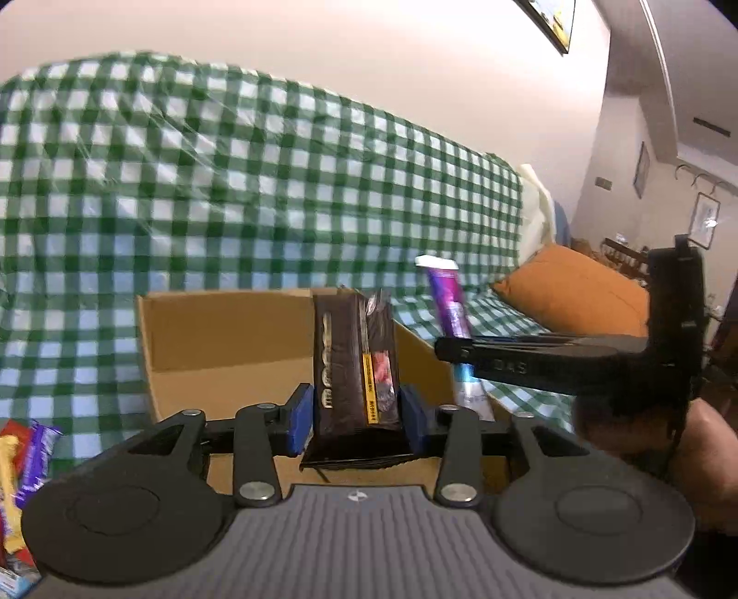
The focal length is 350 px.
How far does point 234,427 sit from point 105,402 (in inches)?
13.70

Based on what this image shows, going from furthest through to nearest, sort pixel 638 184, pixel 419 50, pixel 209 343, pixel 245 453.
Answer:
1. pixel 638 184
2. pixel 419 50
3. pixel 209 343
4. pixel 245 453

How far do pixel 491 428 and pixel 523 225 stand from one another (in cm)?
118.9

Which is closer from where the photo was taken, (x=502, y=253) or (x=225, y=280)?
(x=225, y=280)

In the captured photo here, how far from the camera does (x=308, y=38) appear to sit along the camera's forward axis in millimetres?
600

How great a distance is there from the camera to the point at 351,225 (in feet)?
2.229

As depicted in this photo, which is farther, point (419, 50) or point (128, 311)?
point (419, 50)

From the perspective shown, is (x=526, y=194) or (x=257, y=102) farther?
(x=526, y=194)

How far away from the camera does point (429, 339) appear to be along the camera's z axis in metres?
0.688

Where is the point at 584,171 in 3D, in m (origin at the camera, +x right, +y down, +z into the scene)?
(1.349, -0.828, 1.616)

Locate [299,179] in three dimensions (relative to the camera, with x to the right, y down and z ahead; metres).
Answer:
(-0.112, -0.238, 0.591)

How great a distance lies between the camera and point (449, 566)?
1.61 inches

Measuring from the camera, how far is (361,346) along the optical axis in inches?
5.49

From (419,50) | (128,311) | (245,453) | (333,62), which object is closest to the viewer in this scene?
(245,453)

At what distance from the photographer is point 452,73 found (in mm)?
842

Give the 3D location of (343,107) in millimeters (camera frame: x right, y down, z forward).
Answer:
(-33, -405, 605)

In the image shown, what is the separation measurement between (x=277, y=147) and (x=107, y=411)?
49.4cm

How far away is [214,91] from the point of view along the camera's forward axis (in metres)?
0.447

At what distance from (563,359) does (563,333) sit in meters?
0.893

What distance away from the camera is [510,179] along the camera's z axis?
1009 mm

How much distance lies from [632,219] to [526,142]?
184.1cm

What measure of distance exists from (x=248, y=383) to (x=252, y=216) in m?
0.299

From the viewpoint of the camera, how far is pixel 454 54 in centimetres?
81.0
